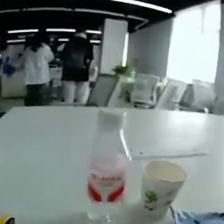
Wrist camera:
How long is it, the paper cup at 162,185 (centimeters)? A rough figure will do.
9
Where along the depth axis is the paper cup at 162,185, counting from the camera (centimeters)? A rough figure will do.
26
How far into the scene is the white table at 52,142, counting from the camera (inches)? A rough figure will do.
21
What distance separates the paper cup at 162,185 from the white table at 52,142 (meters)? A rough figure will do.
0.38
